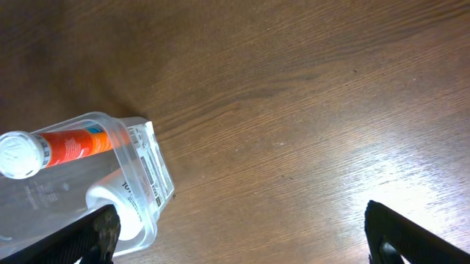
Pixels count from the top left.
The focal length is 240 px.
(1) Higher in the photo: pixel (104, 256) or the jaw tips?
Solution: the jaw tips
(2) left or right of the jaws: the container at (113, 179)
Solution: left
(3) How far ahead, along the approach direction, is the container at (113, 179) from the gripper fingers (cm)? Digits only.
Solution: 11.8
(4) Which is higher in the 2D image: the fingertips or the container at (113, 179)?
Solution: the container at (113, 179)
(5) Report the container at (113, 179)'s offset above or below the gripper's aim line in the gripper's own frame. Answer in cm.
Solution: down 6.8
